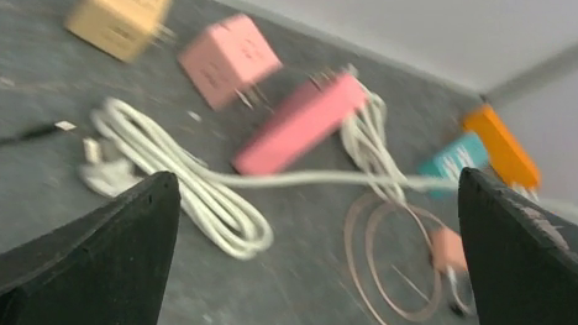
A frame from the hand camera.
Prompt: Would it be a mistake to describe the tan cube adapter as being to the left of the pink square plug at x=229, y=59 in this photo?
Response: no

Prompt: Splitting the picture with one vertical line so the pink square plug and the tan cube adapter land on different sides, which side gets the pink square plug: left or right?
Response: right

